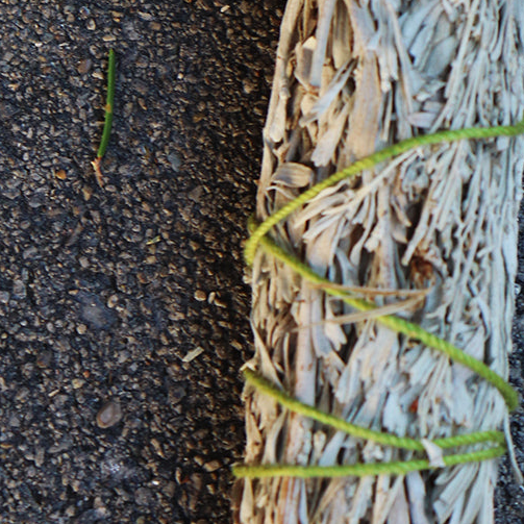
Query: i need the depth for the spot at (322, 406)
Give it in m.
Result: 0.312 m
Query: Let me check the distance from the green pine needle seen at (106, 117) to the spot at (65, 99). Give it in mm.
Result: 10 mm
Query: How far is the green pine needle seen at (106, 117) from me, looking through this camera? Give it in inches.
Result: 13.9 in
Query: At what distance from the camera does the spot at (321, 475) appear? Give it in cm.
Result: 30.8 cm
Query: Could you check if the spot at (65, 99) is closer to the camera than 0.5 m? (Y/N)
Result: Y
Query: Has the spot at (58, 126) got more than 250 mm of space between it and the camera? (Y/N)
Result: Y
